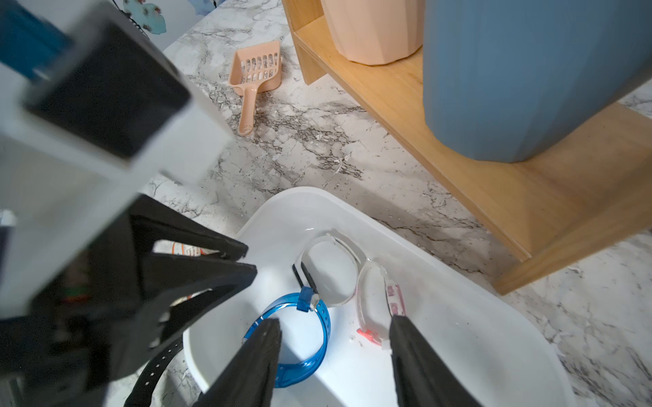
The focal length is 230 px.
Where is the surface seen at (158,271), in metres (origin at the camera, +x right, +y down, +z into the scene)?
(-0.073, 0.028, 0.098)

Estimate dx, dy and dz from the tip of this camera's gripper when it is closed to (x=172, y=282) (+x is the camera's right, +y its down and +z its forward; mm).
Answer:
(-69, -17, 5)

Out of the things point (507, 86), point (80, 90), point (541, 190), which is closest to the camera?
point (80, 90)

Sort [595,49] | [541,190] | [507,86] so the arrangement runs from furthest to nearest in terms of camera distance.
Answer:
[541,190], [507,86], [595,49]

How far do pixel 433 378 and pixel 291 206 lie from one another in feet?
0.580

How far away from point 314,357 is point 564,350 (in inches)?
7.99

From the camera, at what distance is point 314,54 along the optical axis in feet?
0.919

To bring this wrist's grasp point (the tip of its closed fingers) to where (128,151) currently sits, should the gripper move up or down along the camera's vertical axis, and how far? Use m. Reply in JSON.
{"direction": "up", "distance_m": 0.063}

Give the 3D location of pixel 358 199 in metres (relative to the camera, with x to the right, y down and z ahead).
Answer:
(0.037, -0.002, 0.270)

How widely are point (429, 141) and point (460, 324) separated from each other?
14.9cm

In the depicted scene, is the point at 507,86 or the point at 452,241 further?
the point at 452,241

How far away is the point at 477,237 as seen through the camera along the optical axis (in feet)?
0.756

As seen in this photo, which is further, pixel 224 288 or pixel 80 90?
pixel 224 288

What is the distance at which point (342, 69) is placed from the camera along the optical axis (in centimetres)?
25.7

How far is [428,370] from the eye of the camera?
0.213 feet

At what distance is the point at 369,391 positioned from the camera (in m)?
0.191

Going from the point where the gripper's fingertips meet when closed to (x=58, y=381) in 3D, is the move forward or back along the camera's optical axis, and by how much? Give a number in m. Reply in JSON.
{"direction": "back", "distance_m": 0.026}

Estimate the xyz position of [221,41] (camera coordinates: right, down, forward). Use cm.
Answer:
(-22.2, -31.2, 47.6)

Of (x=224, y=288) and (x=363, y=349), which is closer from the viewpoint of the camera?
(x=224, y=288)

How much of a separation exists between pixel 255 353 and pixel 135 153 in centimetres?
6.5

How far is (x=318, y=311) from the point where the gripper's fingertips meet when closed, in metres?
0.104

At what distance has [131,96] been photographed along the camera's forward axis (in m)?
0.057

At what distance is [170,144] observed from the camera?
0.201 ft

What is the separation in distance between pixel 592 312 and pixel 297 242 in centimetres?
26.2

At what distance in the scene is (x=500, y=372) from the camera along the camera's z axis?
0.572 feet

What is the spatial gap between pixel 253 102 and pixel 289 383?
0.330m

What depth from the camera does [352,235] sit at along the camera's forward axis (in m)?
0.229
